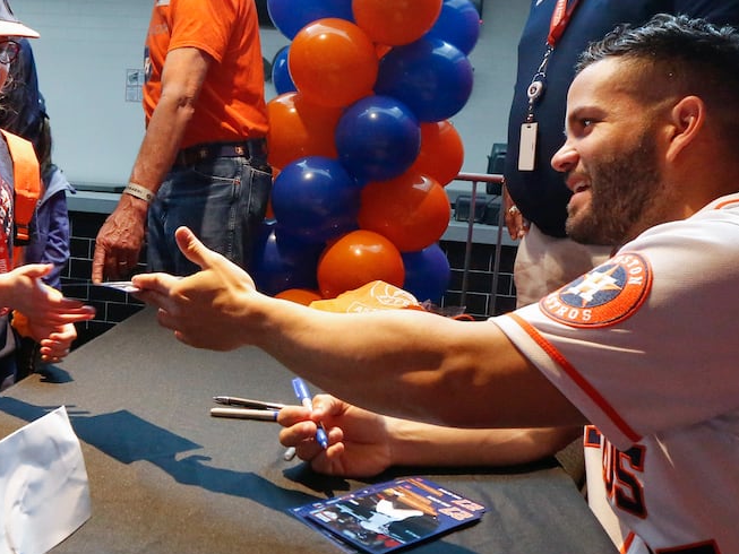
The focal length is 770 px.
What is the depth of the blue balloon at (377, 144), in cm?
263.3
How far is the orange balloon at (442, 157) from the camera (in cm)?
294.3
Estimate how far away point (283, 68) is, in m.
3.205
